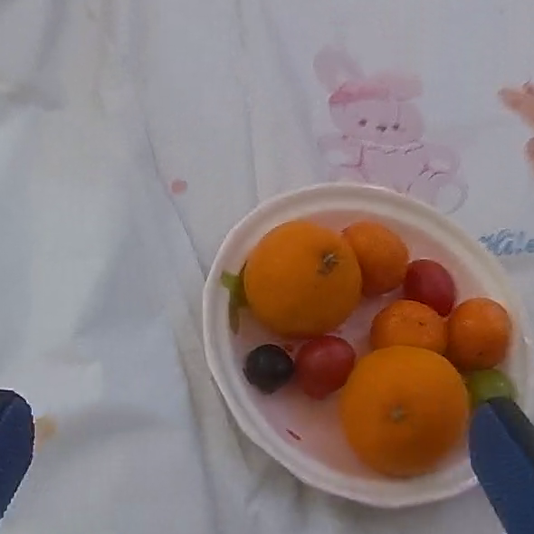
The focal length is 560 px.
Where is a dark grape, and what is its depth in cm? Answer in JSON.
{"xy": [270, 368], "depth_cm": 27.7}
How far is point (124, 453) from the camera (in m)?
0.237
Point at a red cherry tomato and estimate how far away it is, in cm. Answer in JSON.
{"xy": [428, 285], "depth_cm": 31.9}
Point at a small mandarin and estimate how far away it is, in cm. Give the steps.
Location: (379, 254)
Endpoints: (367, 220), (392, 291)
Apparent size = √((392 − 367)² + (291 − 220)²) = 75 px
Physical size ≈ 4.3 cm
Depth = focal length × physical size ÷ apparent size = 560 × 4.3 ÷ 75 = 32.1 cm
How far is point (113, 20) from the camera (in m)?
0.416
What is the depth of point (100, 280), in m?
0.284
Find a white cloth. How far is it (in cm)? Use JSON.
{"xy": [103, 171], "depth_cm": 33.1}
